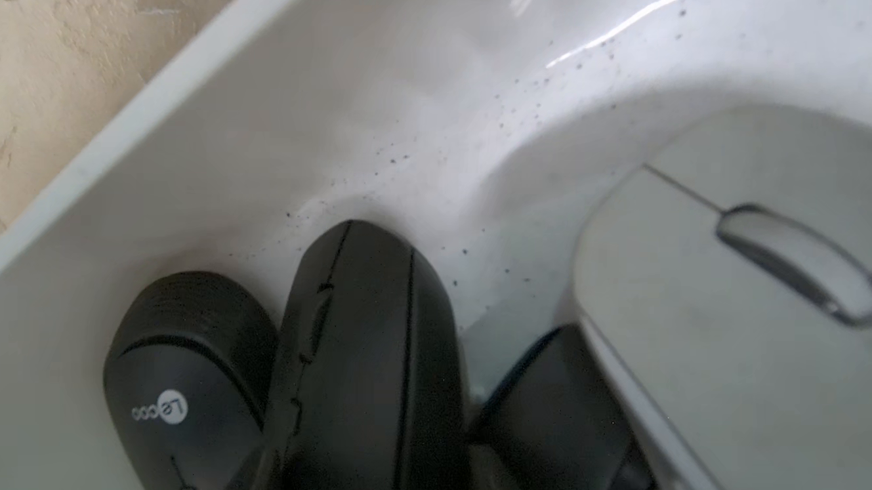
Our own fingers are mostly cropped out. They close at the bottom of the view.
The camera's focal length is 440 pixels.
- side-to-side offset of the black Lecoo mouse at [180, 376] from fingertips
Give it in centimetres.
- left 5.0 cm
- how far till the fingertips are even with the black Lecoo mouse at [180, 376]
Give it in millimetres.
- 22 mm
